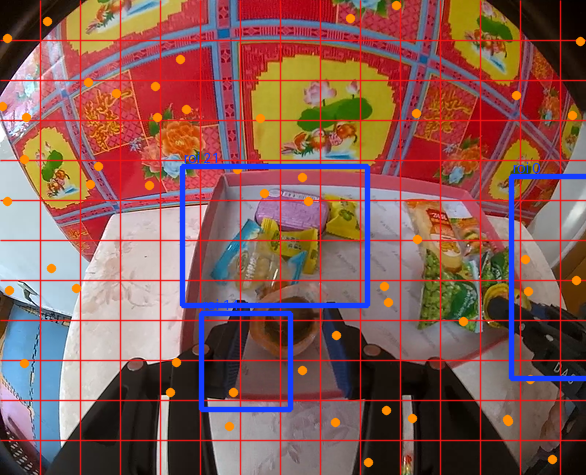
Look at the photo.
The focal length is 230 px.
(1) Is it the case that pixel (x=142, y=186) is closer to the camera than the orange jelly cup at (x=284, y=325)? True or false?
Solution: False
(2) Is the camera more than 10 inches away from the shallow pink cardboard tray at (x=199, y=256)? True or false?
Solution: False
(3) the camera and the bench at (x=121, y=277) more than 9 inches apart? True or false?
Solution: False
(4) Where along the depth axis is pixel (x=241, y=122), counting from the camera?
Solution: 5.9 inches
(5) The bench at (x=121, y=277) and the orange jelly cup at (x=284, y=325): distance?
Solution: 5.7 inches
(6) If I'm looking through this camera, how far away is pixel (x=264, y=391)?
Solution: 4.5 inches
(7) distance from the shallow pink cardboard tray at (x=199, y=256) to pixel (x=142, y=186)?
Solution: 4.6 inches
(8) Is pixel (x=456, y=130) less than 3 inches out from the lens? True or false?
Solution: False
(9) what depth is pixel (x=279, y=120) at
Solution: 6.0 inches
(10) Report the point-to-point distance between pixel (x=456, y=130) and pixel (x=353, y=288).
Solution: 7.3 inches
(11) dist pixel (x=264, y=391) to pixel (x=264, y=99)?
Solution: 7.7 inches
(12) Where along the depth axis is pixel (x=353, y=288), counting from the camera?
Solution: 6.1 inches
